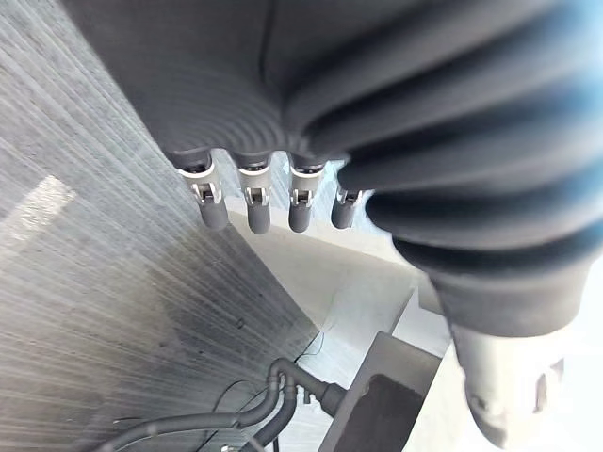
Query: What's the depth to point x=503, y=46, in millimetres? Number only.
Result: 44
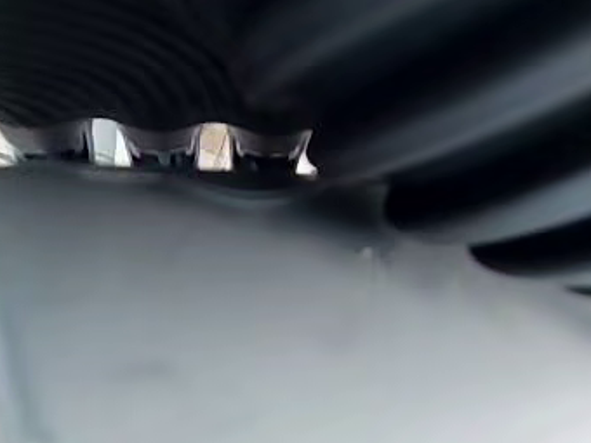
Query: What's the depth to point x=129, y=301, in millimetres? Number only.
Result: 64
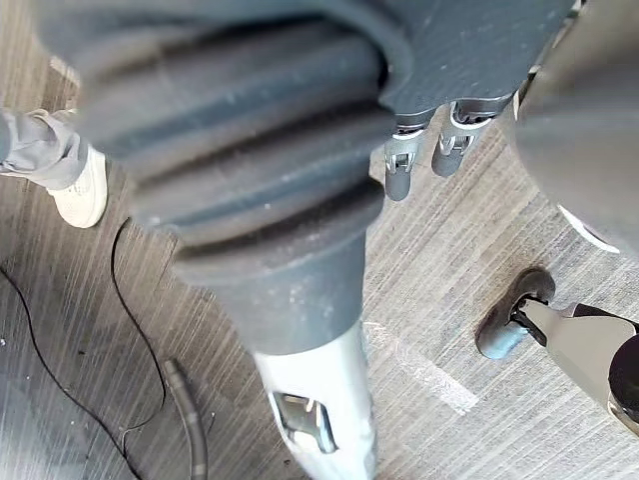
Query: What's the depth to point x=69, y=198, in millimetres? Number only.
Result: 769
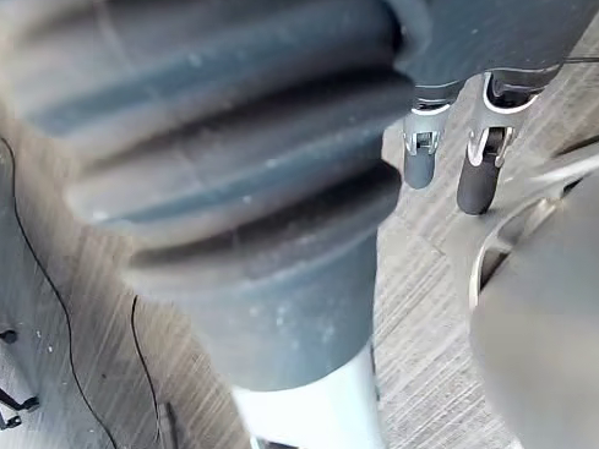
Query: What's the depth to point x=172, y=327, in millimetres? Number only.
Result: 1068
